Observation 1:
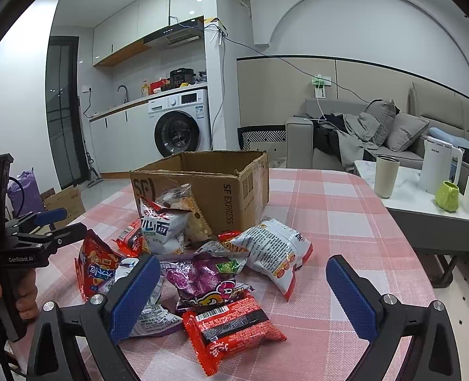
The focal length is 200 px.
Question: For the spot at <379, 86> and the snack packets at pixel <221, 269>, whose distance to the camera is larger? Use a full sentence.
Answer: Seen from the camera, of the spot at <379, 86> and the snack packets at pixel <221, 269> the further one is the spot at <379, 86>.

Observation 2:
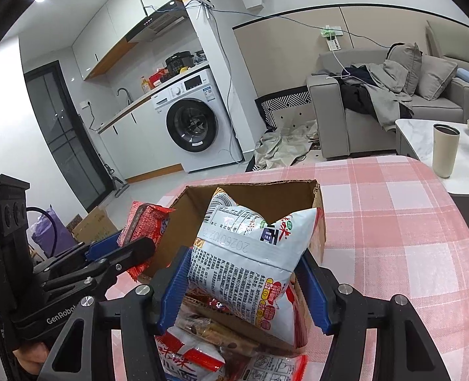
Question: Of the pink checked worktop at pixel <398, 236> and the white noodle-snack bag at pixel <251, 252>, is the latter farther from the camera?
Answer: no

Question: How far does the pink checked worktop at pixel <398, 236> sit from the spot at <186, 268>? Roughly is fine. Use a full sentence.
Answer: The vector from the spot at <186, 268> to the pink checked worktop at pixel <398, 236> has a length of 268 millimeters.

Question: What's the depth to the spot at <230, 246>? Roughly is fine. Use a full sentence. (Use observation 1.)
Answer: The picture puts the spot at <230, 246> at a depth of 215 millimeters.

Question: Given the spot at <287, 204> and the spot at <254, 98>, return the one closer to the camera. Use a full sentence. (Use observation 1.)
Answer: Checking the spot at <287, 204> against the spot at <254, 98>, the one with less depth is the spot at <287, 204>.

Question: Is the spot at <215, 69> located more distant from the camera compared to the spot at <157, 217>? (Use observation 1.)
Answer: yes

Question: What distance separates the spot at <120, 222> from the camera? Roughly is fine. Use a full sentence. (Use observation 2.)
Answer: Seen from the camera, the spot at <120, 222> lies at a depth of 1739 millimeters.

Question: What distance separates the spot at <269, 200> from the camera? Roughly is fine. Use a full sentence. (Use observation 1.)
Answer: The distance from the camera to the spot at <269, 200> is 398 millimeters.

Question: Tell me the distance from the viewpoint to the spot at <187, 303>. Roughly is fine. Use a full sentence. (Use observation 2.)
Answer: The camera depth at the spot at <187, 303> is 137 millimeters.

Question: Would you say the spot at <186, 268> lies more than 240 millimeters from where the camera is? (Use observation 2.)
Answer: no

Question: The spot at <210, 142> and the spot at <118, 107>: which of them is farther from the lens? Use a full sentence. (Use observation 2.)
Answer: Comparing the spot at <118, 107> and the spot at <210, 142>, the more distant object is the spot at <118, 107>.

